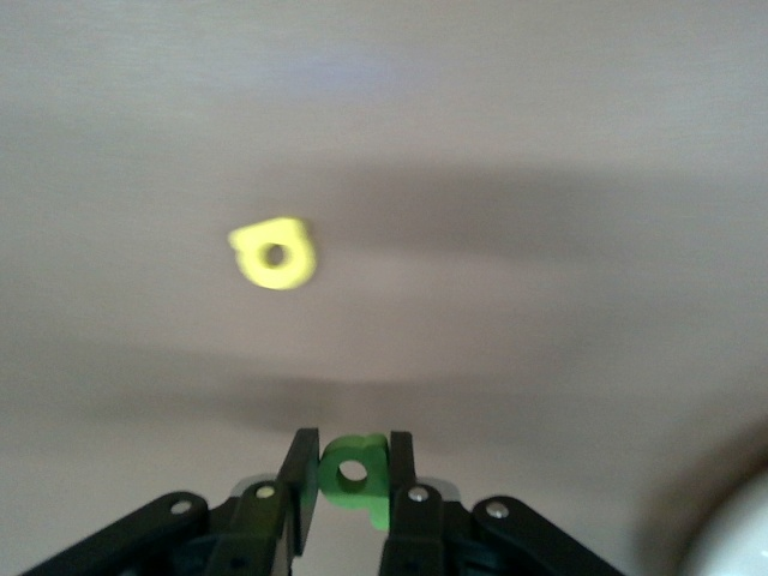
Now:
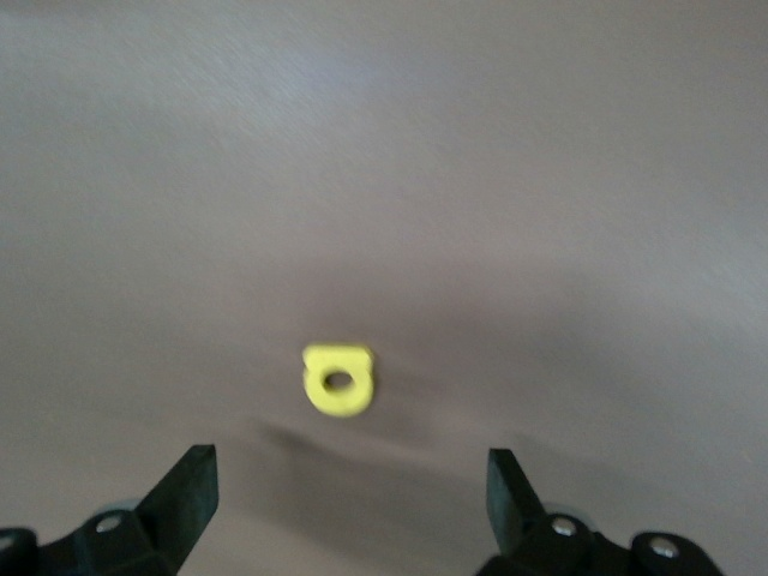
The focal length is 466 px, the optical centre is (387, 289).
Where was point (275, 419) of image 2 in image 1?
[233, 312]
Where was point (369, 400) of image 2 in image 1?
[312, 269]
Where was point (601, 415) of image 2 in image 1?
[538, 216]
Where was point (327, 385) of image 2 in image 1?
[266, 262]
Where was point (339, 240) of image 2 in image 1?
[228, 115]
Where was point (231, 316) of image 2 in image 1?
[154, 226]
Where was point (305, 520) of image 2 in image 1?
[294, 395]
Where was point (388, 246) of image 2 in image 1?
[279, 106]
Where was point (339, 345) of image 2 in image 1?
[266, 222]
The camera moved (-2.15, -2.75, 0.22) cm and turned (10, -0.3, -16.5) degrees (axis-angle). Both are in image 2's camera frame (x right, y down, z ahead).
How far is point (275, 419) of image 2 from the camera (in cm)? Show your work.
Match in image 1: (233, 312)
Lens distortion: small
Without the rotation = (233, 312) rotated by (-10, 0.3, 16.5) degrees = (221, 348)
Disparity in y = 348 − 419 = -71 px
Pixels from centre = 348 − 289 = 59 px
Depth = (focal length × move down − pixels from centre × move ahead) / disparity = (466 × (-2.75) − 59 × 0.22) / (-71) = (-1281.5 − 12.98) / (-71) = -1294.48 / (-71) = 18.2 cm
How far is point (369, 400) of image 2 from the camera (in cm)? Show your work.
Match in image 1: (312, 269)
Lens distortion: small
Without the rotation = (312, 269) rotated by (-10, 0.3, 16.5) degrees = (311, 329)
Disparity in y = 329 − 400 = -71 px
Pixels from centre = 329 − 289 = 40 px
Depth = (focal length × move down − pixels from centre × move ahead) / disparity = (466 × (-2.75) − 40 × 0.22) / (-71) = (-1281.5 − 8.8) / (-71) = -1290.3 / (-71) = 18.2 cm
